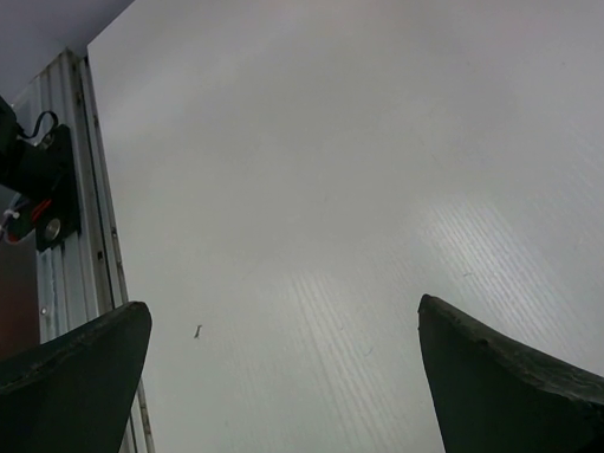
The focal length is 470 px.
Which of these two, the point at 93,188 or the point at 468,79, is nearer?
the point at 468,79

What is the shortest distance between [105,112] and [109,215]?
175 millimetres

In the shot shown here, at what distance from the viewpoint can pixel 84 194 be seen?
575mm

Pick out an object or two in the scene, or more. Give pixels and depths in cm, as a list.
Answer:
- bench (332, 140): 41.5 cm

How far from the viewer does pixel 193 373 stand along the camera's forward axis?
38.8 cm

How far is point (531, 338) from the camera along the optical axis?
274 mm

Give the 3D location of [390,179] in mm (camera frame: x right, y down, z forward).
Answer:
(69, -37, 369)

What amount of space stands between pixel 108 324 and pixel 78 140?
59.2cm

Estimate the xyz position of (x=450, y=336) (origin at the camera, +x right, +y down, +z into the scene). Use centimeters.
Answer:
(3.7, 2.8, 11.6)

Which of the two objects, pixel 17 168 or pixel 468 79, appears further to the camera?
pixel 17 168

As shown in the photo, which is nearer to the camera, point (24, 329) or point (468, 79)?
point (468, 79)

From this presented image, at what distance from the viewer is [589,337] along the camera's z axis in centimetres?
25.9

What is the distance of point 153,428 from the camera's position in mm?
385

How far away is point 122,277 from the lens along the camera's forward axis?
1.610 ft

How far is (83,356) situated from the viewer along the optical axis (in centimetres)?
10.2

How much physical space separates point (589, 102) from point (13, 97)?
85.8cm

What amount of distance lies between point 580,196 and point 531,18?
6.21 inches

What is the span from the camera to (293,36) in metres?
0.500
